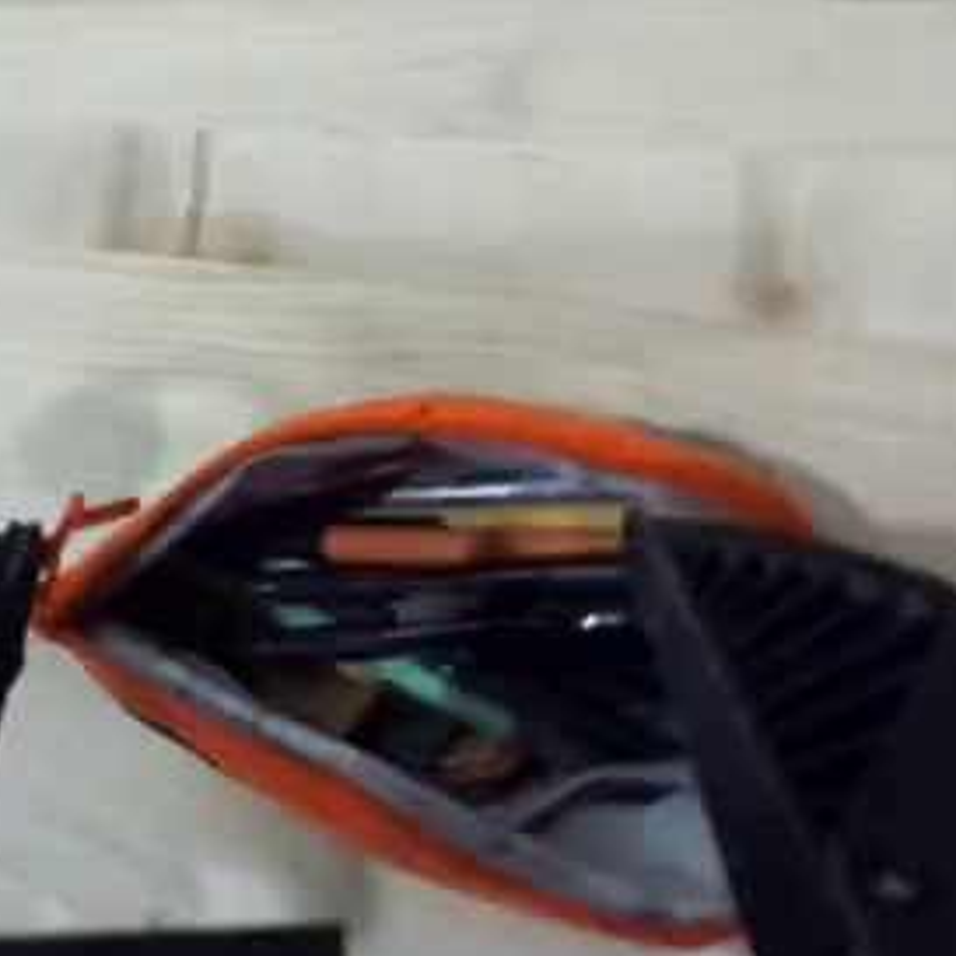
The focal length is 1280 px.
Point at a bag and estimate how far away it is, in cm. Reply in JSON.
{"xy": [390, 537], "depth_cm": 35.1}
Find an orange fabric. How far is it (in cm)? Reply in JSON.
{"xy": [593, 439], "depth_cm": 30.0}
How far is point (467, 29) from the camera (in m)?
0.405
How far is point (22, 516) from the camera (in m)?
0.468
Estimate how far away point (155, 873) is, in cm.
42.3
